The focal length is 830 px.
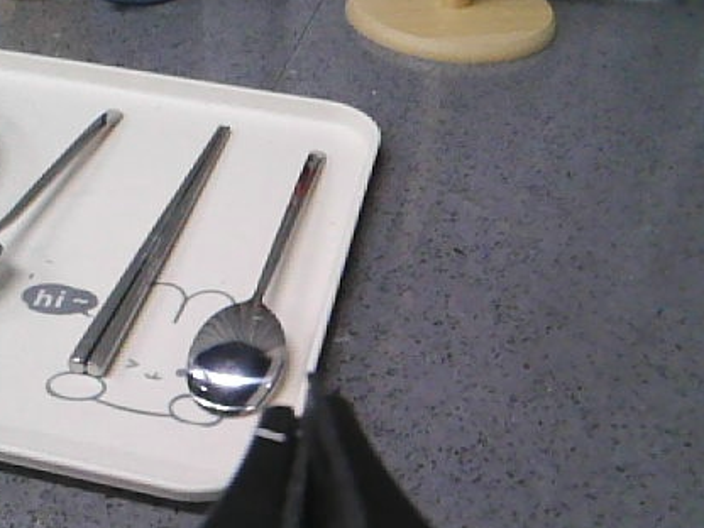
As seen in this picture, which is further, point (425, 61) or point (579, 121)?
point (425, 61)

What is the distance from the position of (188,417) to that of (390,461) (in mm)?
74

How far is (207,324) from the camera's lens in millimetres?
322

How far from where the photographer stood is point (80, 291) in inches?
13.60

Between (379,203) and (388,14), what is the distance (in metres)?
0.213

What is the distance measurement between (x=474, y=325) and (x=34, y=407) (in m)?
0.177

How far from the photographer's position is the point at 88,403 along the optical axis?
301mm

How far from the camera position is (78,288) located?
34.7 cm

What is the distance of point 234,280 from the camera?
361mm

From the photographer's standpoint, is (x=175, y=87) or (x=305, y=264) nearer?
(x=305, y=264)

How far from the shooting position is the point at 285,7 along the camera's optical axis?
0.598 meters

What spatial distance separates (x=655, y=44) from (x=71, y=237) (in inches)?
16.80

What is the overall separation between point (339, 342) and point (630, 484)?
0.383ft

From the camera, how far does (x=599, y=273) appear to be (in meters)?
0.388

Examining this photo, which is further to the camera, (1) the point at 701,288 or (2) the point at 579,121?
(2) the point at 579,121

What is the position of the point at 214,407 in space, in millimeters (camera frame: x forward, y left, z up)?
(303, 50, -52)

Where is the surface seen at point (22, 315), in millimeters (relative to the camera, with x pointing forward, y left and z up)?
(332, 133, -21)

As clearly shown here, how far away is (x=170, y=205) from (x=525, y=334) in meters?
0.173

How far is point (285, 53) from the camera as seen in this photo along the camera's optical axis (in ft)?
1.777

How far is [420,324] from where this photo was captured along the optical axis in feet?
1.154

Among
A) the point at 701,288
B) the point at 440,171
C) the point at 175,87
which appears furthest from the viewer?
the point at 175,87

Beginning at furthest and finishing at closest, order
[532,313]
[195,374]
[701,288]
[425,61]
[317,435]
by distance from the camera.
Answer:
[425,61], [701,288], [532,313], [195,374], [317,435]

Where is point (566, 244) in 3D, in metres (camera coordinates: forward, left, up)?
(0.404, -0.101, 0.009)
